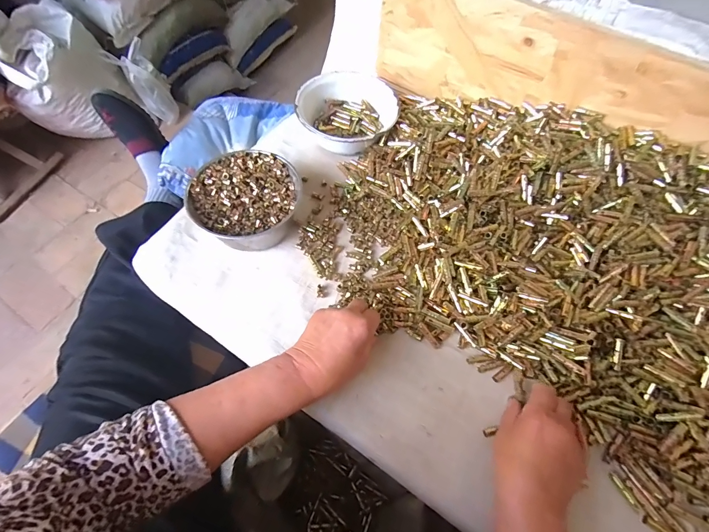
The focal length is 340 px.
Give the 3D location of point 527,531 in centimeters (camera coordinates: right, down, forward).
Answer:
(15.5, 23.8, 30.9)

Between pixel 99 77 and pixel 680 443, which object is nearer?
pixel 680 443

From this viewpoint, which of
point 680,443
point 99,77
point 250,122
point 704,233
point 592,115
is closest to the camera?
point 680,443

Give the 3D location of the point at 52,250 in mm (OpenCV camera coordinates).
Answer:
(-865, -45, 987)

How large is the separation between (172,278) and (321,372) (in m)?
0.280

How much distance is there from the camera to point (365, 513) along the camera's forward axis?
53.8 cm

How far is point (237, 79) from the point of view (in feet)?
5.263

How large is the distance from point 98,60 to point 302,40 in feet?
3.400

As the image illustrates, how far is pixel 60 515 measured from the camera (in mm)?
246

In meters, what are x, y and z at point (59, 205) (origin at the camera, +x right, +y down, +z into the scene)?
(-0.915, -0.186, 1.067)

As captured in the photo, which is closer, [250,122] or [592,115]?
[592,115]

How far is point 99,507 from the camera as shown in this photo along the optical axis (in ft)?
0.877

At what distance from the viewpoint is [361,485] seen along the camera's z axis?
1.828 ft

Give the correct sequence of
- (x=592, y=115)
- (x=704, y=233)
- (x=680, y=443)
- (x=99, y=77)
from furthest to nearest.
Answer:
(x=99, y=77) → (x=592, y=115) → (x=704, y=233) → (x=680, y=443)

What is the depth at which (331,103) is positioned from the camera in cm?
65.3

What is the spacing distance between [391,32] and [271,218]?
411mm

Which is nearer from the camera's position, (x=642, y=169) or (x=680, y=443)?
(x=680, y=443)

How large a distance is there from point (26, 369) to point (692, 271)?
1.282 m

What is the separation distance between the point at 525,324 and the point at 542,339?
0.103ft

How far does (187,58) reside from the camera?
133.6 centimetres

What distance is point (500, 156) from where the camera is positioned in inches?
21.43

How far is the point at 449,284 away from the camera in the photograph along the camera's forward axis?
48.0cm

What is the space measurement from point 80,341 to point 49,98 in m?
0.948
